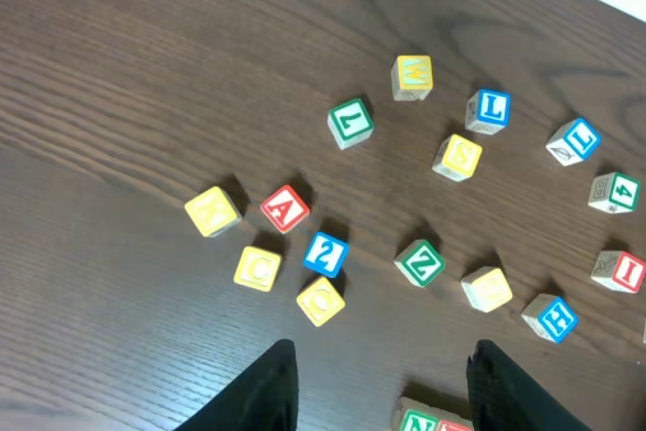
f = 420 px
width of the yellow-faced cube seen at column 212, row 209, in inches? 1.3in
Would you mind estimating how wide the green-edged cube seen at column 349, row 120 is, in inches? 1.3in
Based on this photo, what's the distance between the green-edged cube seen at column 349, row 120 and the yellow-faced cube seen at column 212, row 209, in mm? 133mm
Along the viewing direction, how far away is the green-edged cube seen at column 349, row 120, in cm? 35.0cm
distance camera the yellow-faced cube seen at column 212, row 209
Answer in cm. 32.6cm
